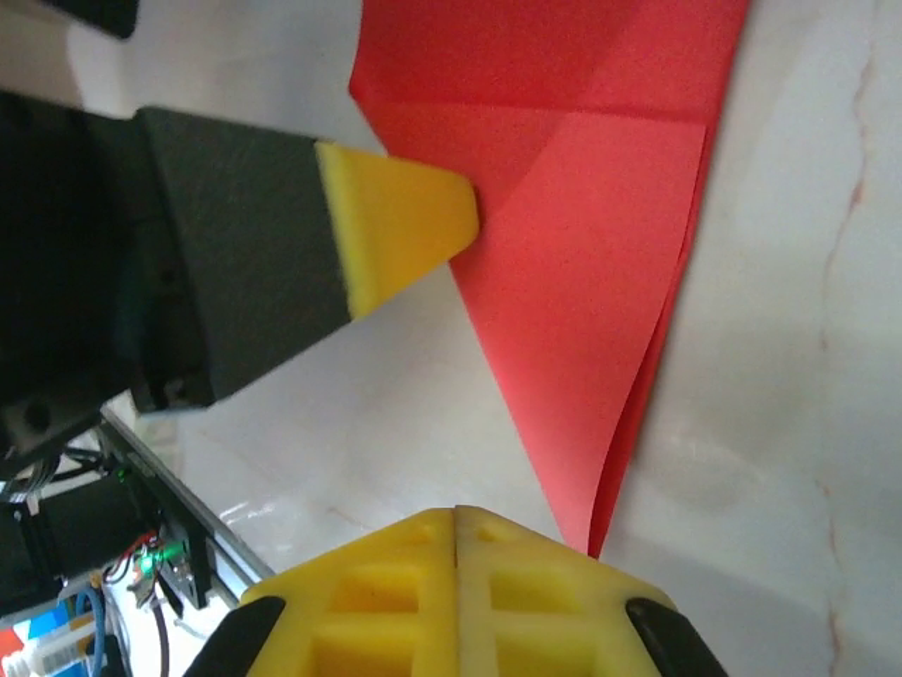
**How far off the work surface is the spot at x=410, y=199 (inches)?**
0.8 inches.

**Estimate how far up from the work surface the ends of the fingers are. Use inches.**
1.7 inches.

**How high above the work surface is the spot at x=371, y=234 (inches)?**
1.3 inches.

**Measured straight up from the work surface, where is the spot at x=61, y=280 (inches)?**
3.1 inches.

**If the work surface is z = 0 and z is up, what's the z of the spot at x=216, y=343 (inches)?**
2.3 inches.

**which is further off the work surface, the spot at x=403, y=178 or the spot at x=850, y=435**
The spot at x=403, y=178.

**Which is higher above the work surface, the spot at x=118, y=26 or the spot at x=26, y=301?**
The spot at x=26, y=301.

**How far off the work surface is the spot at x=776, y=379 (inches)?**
0.0 inches.

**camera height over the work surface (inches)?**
4.0 inches.

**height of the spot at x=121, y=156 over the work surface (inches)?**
2.6 inches.

